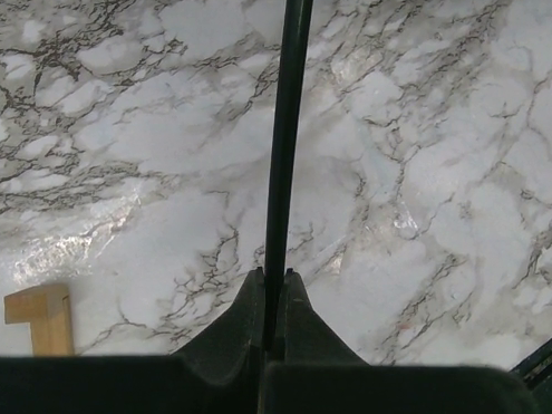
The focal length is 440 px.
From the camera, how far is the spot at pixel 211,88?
30.9 centimeters.
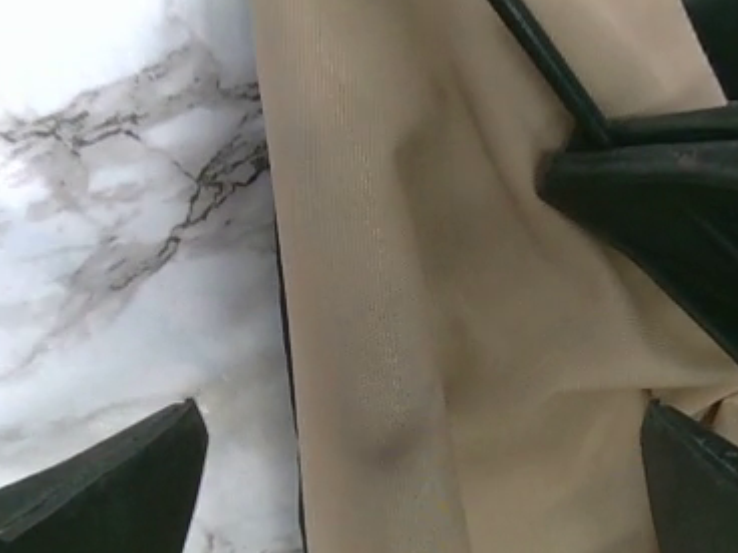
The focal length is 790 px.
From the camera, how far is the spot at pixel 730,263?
16.3 centimeters.
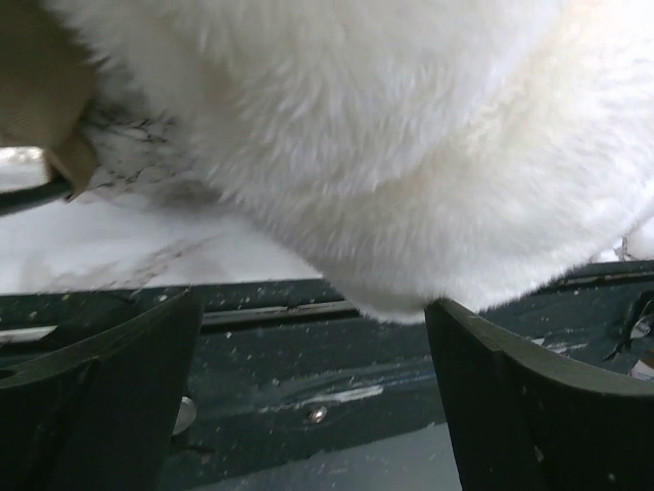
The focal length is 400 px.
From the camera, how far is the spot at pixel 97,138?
15.5 centimeters.
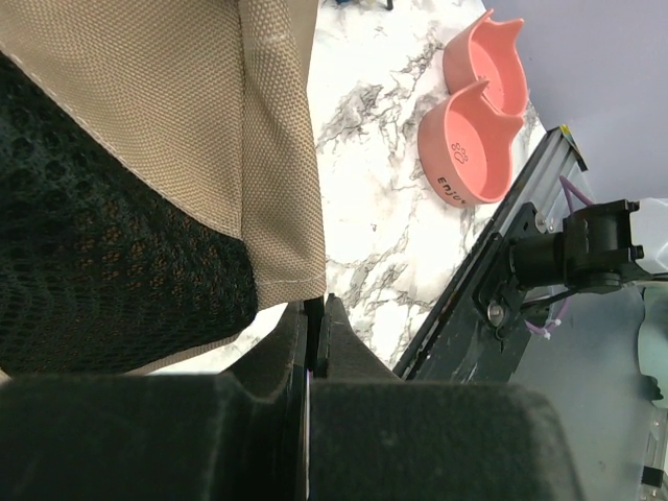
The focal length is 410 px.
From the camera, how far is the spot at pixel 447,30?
51.4 centimeters.
